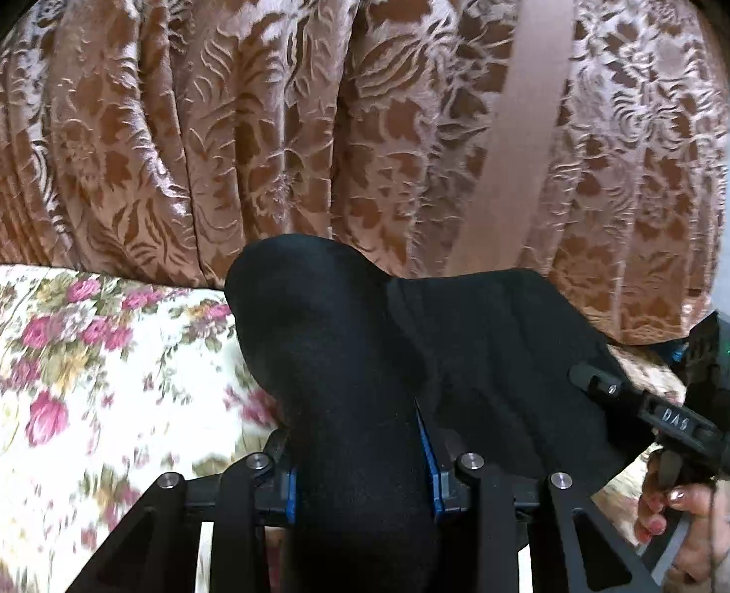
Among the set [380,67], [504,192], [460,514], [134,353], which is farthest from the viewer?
[504,192]

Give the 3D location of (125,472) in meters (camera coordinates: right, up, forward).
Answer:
(-0.169, -0.118, 0.135)

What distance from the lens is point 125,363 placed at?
0.707 ft

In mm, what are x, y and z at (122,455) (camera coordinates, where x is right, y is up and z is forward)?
(-178, -111, 145)

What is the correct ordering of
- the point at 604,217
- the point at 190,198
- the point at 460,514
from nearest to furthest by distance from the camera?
the point at 460,514, the point at 190,198, the point at 604,217

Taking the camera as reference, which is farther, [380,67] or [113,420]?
[380,67]

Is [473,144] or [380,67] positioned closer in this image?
[380,67]

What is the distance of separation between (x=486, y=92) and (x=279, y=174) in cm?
27.9

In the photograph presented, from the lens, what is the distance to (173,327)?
277 mm

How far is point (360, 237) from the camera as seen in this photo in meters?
0.388

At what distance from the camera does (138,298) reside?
0.304 metres

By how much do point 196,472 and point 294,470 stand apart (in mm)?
144

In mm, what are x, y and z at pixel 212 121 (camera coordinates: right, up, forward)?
(-154, 184, 246)

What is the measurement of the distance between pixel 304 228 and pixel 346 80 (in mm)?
190

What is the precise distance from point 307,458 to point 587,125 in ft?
1.747

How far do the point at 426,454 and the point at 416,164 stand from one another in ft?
0.963

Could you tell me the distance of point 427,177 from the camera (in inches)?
15.83

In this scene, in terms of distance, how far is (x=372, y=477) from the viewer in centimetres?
7.3

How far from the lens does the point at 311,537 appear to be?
0.199 feet

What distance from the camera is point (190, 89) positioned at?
0.720ft

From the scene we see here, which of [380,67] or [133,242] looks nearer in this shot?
[380,67]

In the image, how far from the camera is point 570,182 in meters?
0.373

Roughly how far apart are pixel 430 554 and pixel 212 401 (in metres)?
0.216
